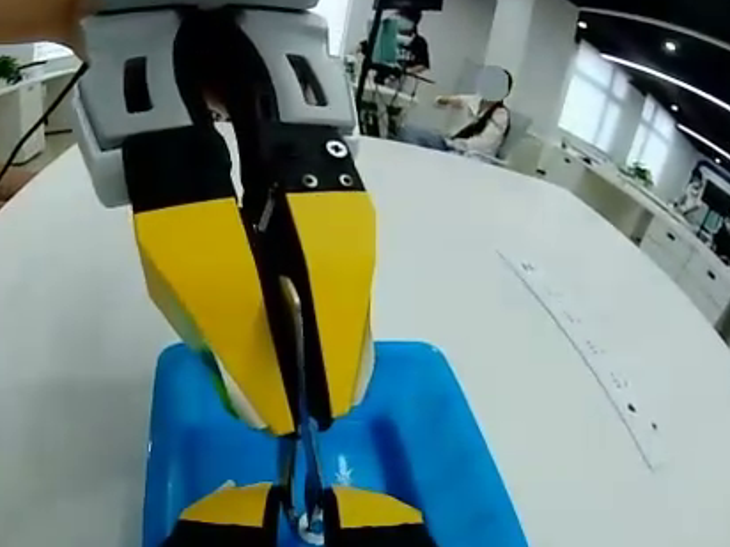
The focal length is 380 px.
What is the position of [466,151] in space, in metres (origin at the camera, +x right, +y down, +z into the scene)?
(0.594, -0.701, 2.017)

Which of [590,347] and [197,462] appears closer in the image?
[197,462]

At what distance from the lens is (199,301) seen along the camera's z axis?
61mm

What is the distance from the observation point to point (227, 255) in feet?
0.217

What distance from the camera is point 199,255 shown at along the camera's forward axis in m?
0.064

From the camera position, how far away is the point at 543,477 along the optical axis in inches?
7.06

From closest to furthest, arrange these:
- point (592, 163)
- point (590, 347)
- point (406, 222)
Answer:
point (590, 347) → point (406, 222) → point (592, 163)

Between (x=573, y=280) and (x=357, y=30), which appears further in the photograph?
(x=357, y=30)

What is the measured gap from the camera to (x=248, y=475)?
142mm

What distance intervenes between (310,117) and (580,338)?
1.082 feet

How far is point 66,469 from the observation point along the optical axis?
110mm

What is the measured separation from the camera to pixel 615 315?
387 millimetres

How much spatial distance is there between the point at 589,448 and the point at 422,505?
0.474 feet

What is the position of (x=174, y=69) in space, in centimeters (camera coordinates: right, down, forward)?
(-4.6, -5.5, 7.8)

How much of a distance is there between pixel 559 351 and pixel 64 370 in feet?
1.185

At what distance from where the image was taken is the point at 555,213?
0.688m

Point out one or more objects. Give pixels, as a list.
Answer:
- thin metal tweezers (310, 439)

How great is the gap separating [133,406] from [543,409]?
25.3 cm
